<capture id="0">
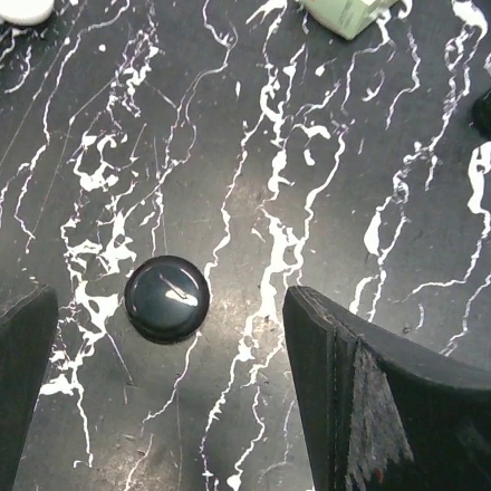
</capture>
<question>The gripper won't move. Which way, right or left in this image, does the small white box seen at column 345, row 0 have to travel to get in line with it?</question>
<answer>Left</answer>
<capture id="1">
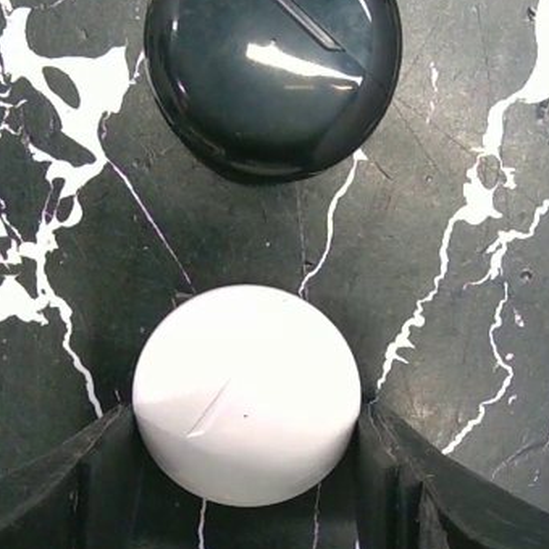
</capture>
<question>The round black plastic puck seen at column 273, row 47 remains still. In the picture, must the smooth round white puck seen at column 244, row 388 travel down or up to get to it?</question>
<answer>Up</answer>
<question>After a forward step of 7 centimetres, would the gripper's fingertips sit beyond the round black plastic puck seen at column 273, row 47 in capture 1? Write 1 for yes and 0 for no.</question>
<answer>1</answer>
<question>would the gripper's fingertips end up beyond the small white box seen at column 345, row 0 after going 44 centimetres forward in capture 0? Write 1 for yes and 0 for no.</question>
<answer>1</answer>
